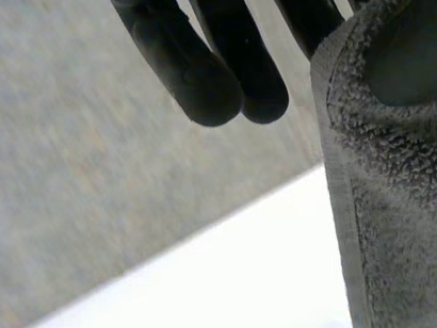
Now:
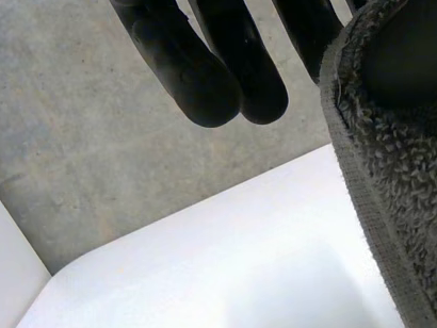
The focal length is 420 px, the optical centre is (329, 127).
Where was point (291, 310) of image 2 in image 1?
out of view
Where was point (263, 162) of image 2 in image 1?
[182, 231]
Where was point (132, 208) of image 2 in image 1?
[43, 294]
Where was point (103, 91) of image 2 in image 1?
[4, 178]
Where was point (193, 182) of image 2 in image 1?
[109, 259]
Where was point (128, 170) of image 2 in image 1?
[36, 256]
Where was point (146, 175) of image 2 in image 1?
[57, 258]
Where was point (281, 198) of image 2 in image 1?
[199, 271]
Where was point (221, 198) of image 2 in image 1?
[139, 274]
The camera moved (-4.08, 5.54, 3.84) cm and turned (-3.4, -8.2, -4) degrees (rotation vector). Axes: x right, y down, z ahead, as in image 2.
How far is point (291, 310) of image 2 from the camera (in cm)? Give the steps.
Match in image 1: out of view, so can't triangulate
Depth by eye ≈ 33.2 cm
